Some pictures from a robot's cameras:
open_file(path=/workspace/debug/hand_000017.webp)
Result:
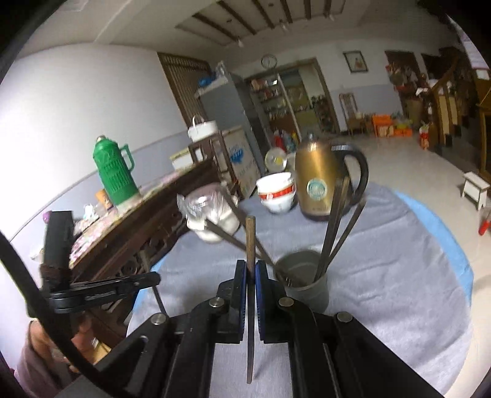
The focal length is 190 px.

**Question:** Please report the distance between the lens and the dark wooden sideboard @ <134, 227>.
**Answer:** approx. 57.1 cm

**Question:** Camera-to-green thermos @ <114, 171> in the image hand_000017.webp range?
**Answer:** approx. 61.2 cm

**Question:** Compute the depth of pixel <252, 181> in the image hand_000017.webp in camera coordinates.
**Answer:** approx. 261.2 cm

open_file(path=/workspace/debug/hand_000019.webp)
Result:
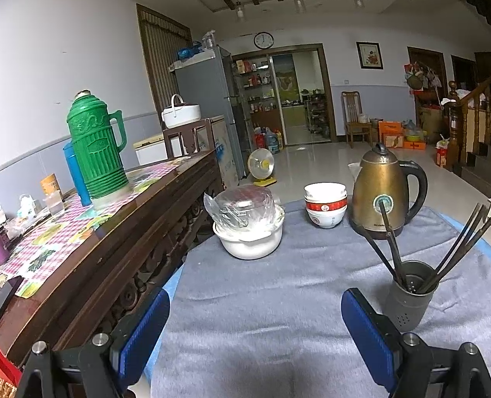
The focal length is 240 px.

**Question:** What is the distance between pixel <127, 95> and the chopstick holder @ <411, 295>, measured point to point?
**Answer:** approx. 243.0 cm

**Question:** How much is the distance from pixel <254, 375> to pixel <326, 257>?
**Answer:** approx. 32.7 cm

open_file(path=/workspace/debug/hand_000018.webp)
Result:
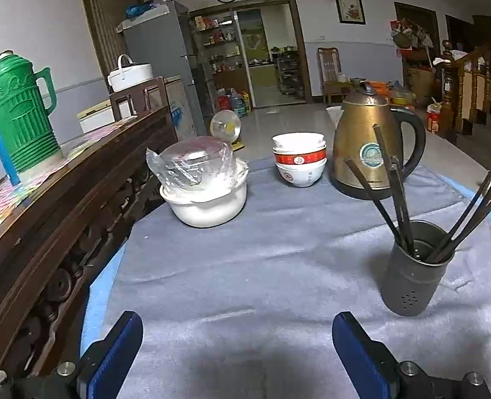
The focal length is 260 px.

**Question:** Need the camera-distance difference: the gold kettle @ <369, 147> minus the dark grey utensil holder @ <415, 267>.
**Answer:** approx. 23.3 cm

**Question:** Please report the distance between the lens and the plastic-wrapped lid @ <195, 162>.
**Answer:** approx. 45.9 cm

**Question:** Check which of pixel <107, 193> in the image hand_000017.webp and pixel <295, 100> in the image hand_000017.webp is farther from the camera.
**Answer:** pixel <295, 100> in the image hand_000017.webp

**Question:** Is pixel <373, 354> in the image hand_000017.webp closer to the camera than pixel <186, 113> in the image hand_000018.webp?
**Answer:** yes

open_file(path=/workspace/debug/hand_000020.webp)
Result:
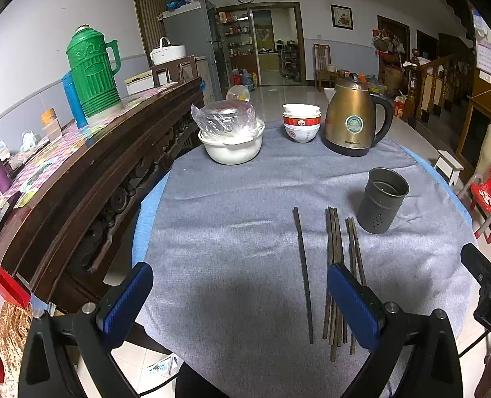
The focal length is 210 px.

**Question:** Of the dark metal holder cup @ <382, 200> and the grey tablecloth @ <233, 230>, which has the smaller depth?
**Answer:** the dark metal holder cup

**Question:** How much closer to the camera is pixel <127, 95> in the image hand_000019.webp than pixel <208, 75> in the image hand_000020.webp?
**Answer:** 36.6 cm

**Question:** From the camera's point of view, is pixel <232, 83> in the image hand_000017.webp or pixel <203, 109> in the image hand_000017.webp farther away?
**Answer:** pixel <203, 109> in the image hand_000017.webp

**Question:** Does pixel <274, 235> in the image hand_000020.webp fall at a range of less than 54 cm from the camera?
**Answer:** yes

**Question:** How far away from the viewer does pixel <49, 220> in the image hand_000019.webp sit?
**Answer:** approx. 64.4 cm

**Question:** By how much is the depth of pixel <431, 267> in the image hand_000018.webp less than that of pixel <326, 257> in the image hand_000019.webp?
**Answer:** 30.5 cm

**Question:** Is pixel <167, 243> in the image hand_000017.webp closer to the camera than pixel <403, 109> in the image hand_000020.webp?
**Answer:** yes

